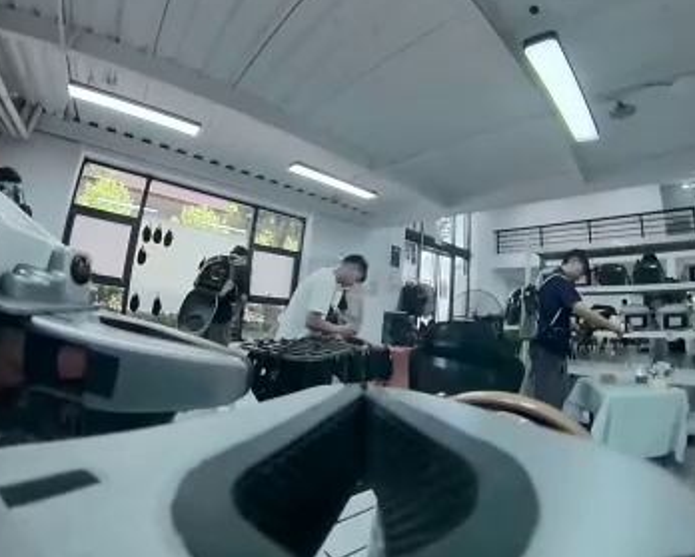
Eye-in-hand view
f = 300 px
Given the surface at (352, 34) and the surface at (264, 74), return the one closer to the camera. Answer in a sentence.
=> In this photo, of the surface at (352, 34) and the surface at (264, 74), the one closer to the camera is the surface at (352, 34).
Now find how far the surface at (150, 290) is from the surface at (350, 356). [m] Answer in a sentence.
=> Measured point to point, the surface at (350, 356) and the surface at (150, 290) are 3.39 metres apart.
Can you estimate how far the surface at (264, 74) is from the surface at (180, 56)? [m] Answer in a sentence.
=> The 3D distance between the surface at (180, 56) and the surface at (264, 74) comes to 0.70 metres.
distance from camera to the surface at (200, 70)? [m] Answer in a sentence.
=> The estimated depth of the surface at (200, 70) from the camera is 2.02 metres.
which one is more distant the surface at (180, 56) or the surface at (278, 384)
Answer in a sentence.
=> Of the surface at (180, 56) and the surface at (278, 384), the one sitting further away is the surface at (180, 56).
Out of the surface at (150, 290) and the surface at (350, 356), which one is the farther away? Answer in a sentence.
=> Depth comparison of the surface at (150, 290) and the surface at (350, 356): the farther is the surface at (150, 290).
